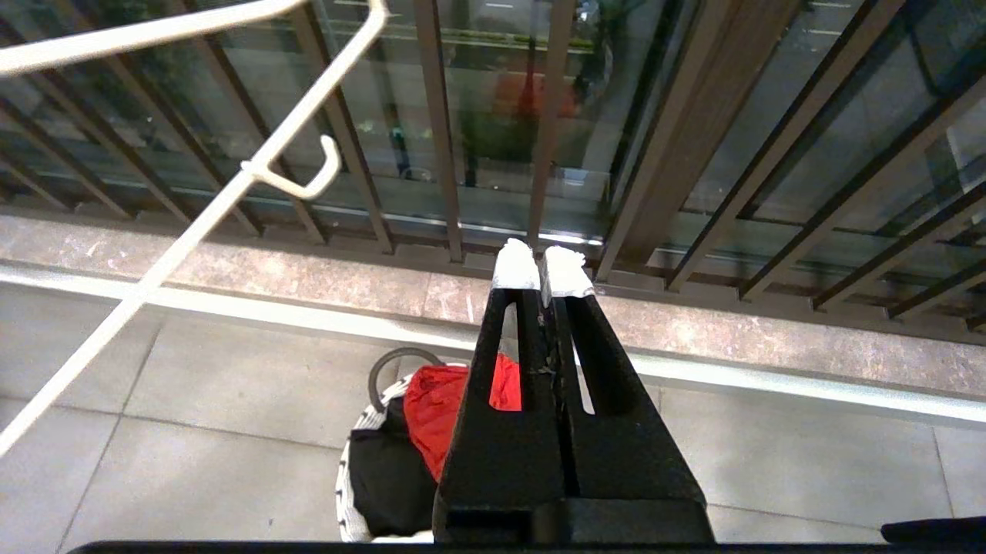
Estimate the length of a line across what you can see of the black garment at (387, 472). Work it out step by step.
True span ≈ 11.1 cm
Opposite edges: (352, 486), (422, 459)
Span in the image = sqrt((422 - 352)^2 + (486 - 459)^2) = 75 px
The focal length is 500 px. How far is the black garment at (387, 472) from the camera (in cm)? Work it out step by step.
Distance from the camera = focal length * true span / span in the image = 500 * 11.1 / 75 = 74.0 cm
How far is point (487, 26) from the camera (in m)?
0.513
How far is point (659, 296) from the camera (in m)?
0.912
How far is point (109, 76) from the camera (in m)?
0.668
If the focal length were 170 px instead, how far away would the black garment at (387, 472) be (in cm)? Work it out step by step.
Distance from the camera = focal length * true span / span in the image = 170 * 11.1 / 75 = 25.2 cm
